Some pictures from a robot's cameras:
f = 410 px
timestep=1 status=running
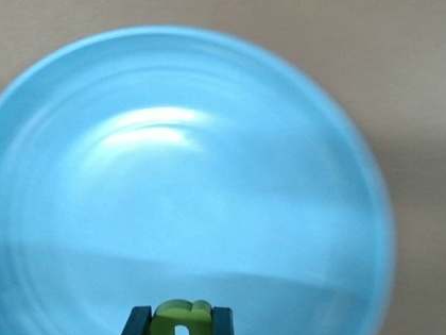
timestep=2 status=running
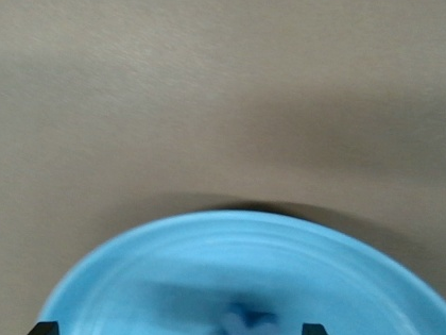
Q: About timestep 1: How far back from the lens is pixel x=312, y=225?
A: 7.8 in.
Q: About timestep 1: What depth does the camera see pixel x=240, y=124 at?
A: 7.7 in.
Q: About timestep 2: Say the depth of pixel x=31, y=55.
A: 7.2 in.
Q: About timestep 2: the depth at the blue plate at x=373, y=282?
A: 6.4 in.
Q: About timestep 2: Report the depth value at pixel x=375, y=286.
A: 6.4 in.
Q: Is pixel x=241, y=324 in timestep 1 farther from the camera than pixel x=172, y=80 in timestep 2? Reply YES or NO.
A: YES.
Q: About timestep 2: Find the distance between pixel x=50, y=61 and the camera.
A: 7.2 in.
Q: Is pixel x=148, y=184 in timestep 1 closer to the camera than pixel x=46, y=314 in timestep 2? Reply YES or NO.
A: NO.
